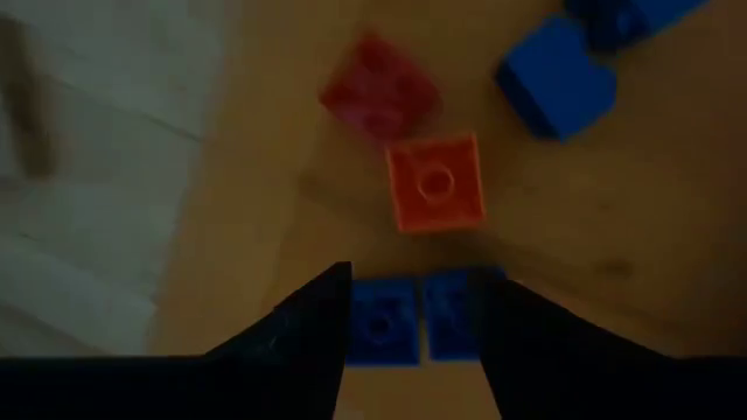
the blue brick at (411, 317) approach-axis distance ahead of gripper - 3 cm
fingers-to-blue brick at (411, 317) vertical offset, gripper frame - 4 cm down
